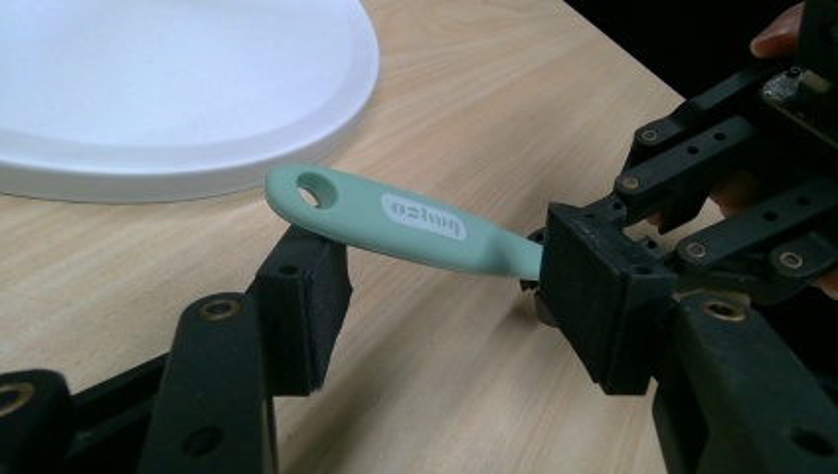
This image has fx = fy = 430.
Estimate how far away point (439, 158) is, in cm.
19.7
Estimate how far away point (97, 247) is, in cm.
11.4
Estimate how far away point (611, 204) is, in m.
0.14
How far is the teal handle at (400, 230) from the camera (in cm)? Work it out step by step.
Actual size ≈ 1.4 cm
Endpoints: (394, 255), (411, 194)
Size in pixels = √((411 - 394)² + (255 - 194)²) = 63 px
Distance = focal length · actual size / size in pixels = 430 · 1.4 / 63 = 9.6 cm
